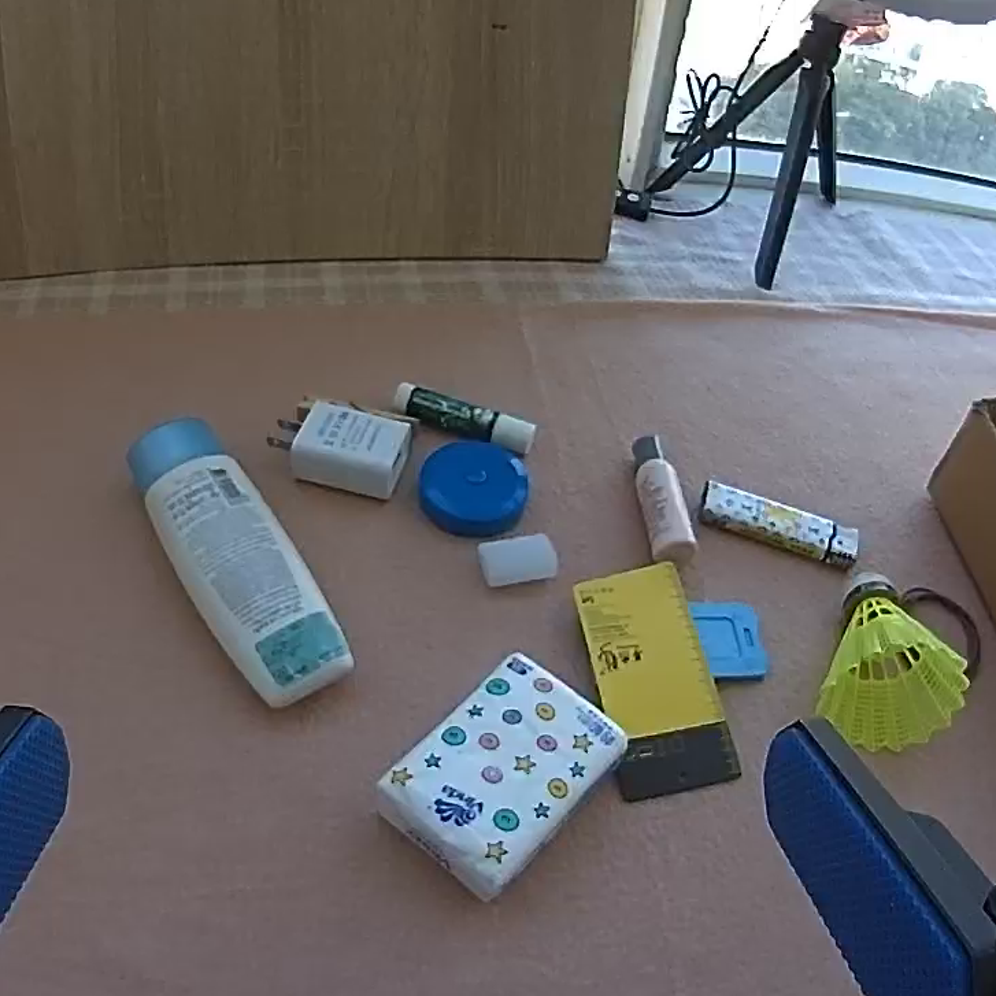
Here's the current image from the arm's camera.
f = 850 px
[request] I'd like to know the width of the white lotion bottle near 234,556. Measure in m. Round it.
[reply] About 0.05 m.
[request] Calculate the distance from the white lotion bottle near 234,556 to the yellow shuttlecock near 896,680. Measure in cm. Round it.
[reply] About 27 cm.
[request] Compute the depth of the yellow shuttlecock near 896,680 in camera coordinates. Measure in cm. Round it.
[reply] About 28 cm.
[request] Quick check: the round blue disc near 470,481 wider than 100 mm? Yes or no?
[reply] No.
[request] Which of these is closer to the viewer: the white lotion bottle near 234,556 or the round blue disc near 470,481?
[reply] The white lotion bottle.
